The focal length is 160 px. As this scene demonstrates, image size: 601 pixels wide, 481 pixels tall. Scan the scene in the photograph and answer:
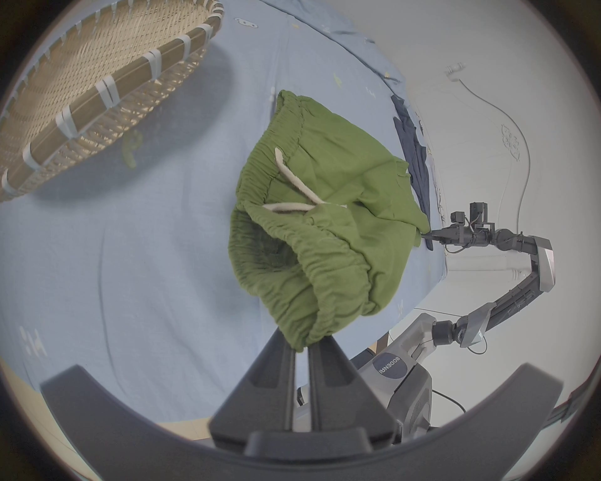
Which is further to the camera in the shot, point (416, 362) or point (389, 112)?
point (389, 112)

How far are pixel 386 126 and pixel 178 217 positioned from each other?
56.1 centimetres

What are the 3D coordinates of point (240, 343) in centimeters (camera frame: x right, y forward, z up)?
(-5.8, 13.3, -9.9)

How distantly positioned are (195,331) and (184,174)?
0.137m

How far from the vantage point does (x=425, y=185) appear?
0.562 metres

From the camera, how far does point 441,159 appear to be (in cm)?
74.5

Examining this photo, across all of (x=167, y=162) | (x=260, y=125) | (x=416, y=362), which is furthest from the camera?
(x=416, y=362)

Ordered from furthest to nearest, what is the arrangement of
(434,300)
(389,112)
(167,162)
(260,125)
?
(434,300) > (389,112) > (260,125) > (167,162)

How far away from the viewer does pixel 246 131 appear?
0.152 metres

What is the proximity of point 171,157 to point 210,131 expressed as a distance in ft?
0.156

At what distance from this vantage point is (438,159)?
0.758 metres

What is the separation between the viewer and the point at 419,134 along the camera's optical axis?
72.7cm

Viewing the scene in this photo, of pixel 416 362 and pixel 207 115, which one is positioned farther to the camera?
pixel 416 362

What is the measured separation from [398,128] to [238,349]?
0.734 metres

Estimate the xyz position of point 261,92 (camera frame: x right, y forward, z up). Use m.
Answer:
(-0.052, 0.163, 0.193)

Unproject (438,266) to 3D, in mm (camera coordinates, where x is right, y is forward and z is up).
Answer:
(660, 627, -127)

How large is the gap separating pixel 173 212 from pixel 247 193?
0.066m

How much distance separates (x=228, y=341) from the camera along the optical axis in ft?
0.418

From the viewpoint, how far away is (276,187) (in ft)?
0.498

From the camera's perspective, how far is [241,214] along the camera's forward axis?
0.122m

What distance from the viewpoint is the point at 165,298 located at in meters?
0.103

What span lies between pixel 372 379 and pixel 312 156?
37.0cm

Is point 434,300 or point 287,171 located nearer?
point 287,171
